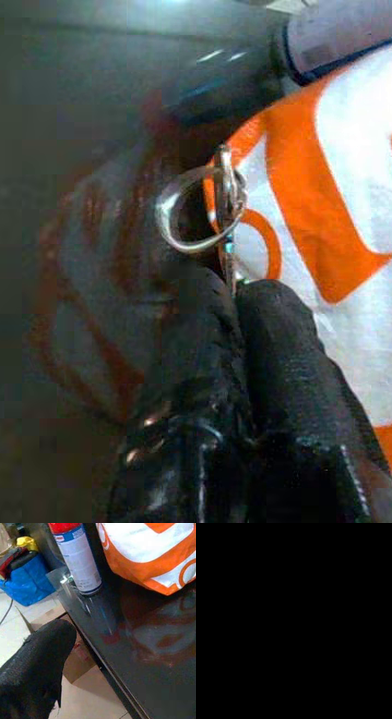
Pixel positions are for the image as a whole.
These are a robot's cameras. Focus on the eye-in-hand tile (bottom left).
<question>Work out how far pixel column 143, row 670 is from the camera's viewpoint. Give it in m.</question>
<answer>It's 0.275 metres away.</answer>
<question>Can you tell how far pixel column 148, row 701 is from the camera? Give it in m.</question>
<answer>Depth: 0.245 metres.</answer>
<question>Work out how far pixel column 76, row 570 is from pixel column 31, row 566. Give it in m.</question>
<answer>About 1.052 metres, straight-line.</answer>
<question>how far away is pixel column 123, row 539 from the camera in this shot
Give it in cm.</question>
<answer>Pixel column 123, row 539 sits about 30.0 centimetres away.</answer>
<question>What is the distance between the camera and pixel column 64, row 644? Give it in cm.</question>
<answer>I'd say 9.2 centimetres.</answer>
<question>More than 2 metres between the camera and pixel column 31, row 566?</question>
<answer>No</answer>
